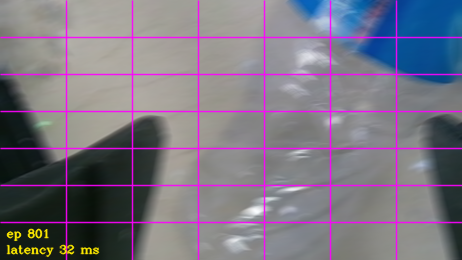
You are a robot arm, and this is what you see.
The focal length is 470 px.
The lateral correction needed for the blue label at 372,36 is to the right.
